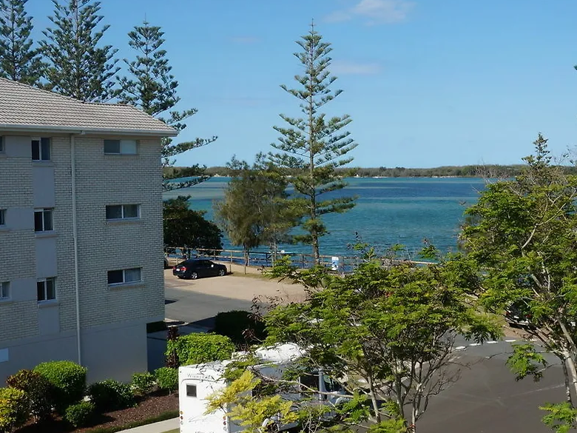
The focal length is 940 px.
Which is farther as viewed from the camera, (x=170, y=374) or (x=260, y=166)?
(x=260, y=166)

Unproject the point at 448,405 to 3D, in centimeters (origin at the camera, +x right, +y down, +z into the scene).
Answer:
(441, 520, 2538)

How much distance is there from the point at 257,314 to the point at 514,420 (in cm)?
886

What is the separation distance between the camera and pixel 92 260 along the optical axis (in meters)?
27.7

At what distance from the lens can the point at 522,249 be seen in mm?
13428

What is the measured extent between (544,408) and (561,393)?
15.3 metres

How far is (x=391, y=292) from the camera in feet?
42.1

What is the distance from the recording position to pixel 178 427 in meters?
24.1

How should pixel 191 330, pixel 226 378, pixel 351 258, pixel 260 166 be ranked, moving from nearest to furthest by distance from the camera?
1. pixel 226 378
2. pixel 351 258
3. pixel 191 330
4. pixel 260 166

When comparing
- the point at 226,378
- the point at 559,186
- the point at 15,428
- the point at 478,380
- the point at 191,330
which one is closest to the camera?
the point at 226,378

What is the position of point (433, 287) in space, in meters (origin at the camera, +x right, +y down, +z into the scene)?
(2.04, 1.00, 13.12)

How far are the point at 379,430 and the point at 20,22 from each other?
46.3 meters

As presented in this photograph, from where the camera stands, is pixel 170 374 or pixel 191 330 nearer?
pixel 170 374

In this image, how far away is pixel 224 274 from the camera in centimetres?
5551

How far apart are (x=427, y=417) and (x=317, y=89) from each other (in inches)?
837

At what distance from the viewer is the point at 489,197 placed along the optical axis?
1317cm

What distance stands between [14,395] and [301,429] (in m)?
11.7

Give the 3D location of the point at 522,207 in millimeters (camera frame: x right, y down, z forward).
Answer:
(3355, -131, 13242)

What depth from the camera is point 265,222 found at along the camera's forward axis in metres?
65.4

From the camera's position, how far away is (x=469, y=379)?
28.3m

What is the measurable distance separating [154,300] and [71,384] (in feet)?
16.3

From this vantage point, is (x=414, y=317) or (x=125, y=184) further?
(x=125, y=184)

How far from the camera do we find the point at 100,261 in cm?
2789
